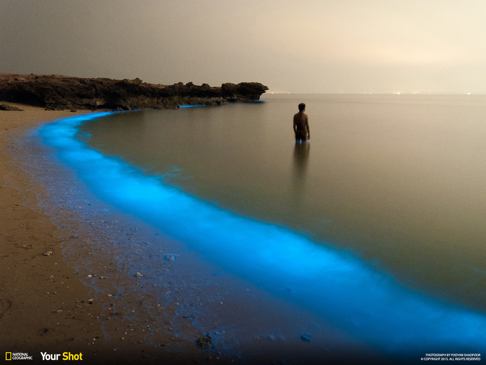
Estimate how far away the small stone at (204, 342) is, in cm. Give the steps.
Opposite edges: (196, 341), (212, 341)
Physical size ≈ 11.9 cm
Size in pixels = 212 − 196 = 16 px
Focal length ≈ 350 px
Depth = focal length × physical size ÷ size in pixels = 350 × 11.9 ÷ 16 = 260.3 cm
